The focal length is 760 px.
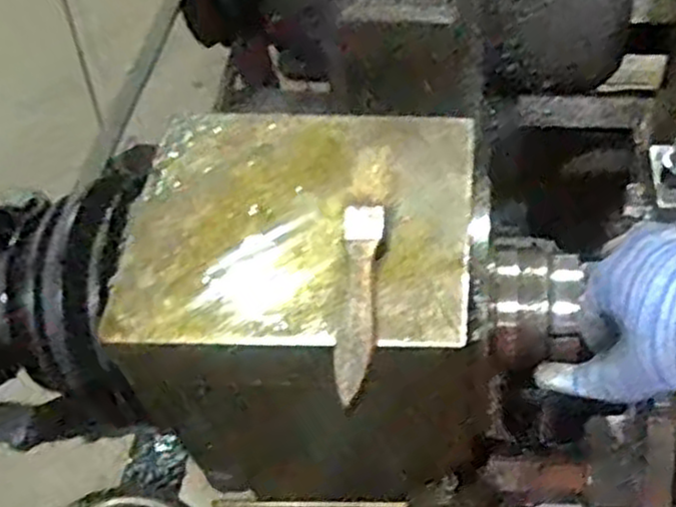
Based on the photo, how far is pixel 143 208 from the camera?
1.419 feet

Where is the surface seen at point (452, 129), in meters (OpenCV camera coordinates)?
(0.067, -0.069, 0.441)

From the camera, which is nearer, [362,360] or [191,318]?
[362,360]

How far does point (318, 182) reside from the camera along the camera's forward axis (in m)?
0.427

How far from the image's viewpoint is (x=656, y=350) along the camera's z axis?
34.3cm

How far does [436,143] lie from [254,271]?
0.407 feet

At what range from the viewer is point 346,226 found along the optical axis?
1.303 ft

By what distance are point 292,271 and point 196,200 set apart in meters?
0.071

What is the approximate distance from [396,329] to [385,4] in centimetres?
32.0

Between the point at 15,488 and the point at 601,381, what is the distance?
1638 mm

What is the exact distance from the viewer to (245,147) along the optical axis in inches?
17.87

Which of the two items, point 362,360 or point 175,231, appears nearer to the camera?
point 362,360

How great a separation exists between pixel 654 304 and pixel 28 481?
168.2cm

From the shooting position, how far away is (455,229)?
39.1cm

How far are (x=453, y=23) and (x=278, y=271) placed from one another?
287mm

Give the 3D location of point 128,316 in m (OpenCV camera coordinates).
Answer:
(-0.095, 0.032, 0.389)

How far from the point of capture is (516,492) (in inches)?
19.03

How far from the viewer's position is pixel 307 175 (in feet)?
1.417

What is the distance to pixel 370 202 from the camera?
0.400 m

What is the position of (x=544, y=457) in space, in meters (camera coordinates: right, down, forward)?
(0.139, 0.138, 0.488)
